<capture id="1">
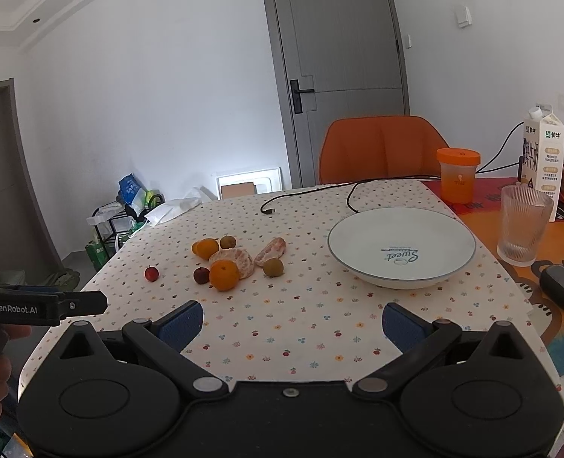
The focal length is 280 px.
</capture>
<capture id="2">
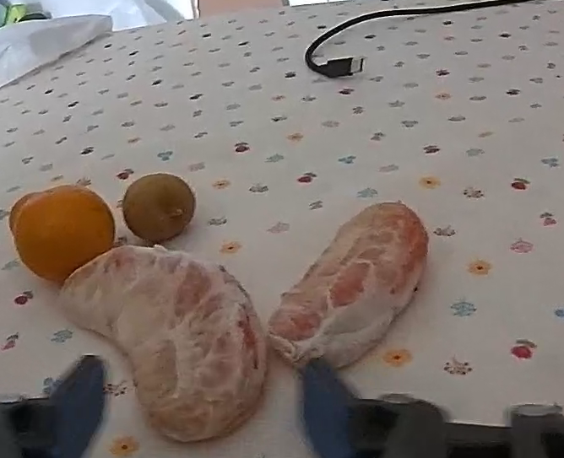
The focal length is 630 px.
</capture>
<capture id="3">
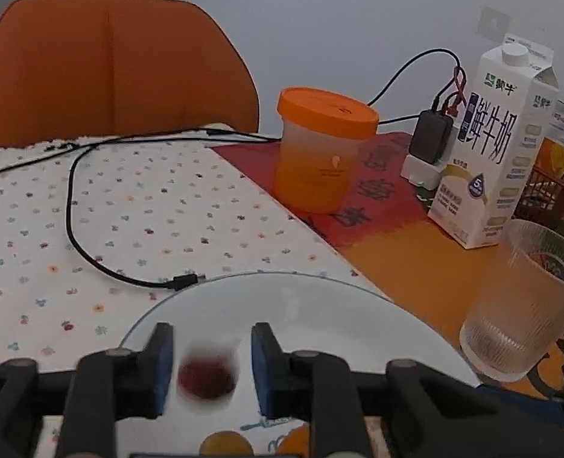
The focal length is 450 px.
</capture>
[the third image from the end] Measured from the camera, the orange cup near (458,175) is 499 millimeters away.
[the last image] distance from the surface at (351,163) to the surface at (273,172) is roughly 105 millimeters
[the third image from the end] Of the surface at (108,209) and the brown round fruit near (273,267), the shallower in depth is the brown round fruit near (273,267).
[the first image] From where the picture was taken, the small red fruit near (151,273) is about 426 millimeters away.
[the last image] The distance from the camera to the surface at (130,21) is 663 millimeters.
